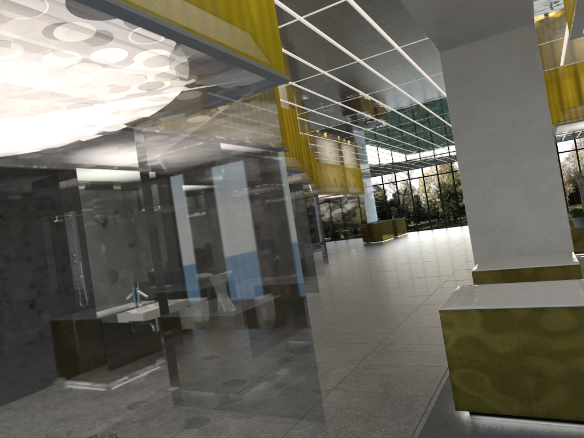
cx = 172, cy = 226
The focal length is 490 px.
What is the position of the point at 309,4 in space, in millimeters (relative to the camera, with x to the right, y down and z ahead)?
(2328, -3774, 8269)

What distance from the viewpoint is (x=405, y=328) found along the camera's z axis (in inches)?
360

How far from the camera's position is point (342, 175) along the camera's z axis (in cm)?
3340

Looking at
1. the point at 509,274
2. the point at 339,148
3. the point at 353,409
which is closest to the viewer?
the point at 353,409

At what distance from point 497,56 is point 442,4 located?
2.79m

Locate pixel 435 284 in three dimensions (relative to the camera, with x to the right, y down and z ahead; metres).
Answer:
(7.41, 1.64, 13.79)

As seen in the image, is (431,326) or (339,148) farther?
(339,148)

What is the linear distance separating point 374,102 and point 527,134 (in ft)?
24.1

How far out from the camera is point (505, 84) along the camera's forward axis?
375 inches

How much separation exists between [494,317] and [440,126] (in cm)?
2152

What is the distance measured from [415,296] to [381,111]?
8295 millimetres

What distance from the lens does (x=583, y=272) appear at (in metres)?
12.4

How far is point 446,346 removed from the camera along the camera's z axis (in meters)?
5.02

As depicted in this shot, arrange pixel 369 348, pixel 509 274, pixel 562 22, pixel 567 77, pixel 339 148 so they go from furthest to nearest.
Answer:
pixel 339 148, pixel 567 77, pixel 562 22, pixel 369 348, pixel 509 274

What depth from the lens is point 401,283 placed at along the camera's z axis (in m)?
14.8

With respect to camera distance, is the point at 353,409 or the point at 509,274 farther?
the point at 509,274

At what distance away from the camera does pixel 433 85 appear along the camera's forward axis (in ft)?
49.6

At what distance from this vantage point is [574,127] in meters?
16.4

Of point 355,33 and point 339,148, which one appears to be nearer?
point 355,33

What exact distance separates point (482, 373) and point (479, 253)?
6108 millimetres

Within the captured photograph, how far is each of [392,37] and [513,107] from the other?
9.02 feet

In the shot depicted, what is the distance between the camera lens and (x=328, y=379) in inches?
270

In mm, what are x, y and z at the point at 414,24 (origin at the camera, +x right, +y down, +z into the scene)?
(4892, -4088, 9843)
